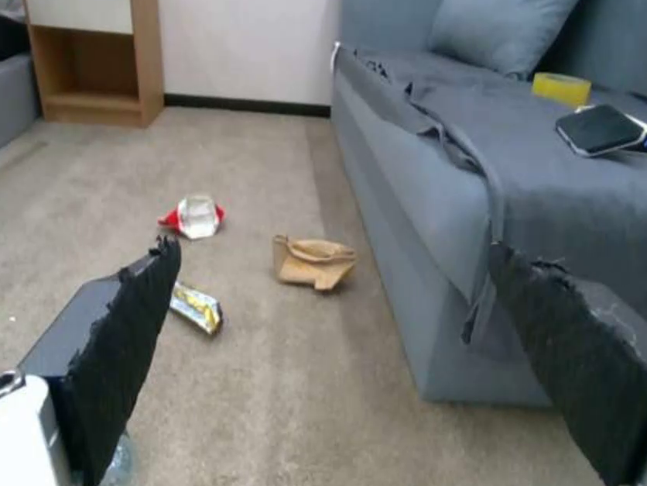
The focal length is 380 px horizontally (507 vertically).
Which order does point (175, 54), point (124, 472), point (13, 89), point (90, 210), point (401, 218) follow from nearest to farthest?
1. point (124, 472)
2. point (401, 218)
3. point (90, 210)
4. point (13, 89)
5. point (175, 54)

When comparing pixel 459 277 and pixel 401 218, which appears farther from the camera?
pixel 401 218

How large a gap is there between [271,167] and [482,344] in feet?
3.226

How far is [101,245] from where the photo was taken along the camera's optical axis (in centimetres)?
86.0

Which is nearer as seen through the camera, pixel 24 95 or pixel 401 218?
pixel 401 218

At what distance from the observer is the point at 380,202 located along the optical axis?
2.879ft

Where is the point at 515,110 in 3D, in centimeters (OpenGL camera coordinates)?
(35.6, 18.5, -72.2)

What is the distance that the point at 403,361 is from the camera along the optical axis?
26.86 inches

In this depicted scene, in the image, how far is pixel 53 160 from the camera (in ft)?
3.918

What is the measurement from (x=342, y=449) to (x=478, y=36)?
112.2cm

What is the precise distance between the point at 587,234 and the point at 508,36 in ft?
2.680

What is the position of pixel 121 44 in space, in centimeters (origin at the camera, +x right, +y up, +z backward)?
(-90.8, 67.0, -166.4)

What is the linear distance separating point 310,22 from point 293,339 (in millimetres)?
1407

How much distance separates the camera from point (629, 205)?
474 millimetres

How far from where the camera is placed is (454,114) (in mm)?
645

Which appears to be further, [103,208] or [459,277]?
[103,208]

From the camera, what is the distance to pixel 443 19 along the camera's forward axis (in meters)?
1.498

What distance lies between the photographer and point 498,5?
1176mm

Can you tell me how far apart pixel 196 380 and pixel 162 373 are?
0.195 ft

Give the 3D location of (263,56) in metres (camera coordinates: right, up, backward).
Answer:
(-0.288, 0.665, -1.802)

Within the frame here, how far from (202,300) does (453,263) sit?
0.452m

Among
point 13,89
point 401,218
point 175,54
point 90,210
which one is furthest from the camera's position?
point 175,54

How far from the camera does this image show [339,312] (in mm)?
770
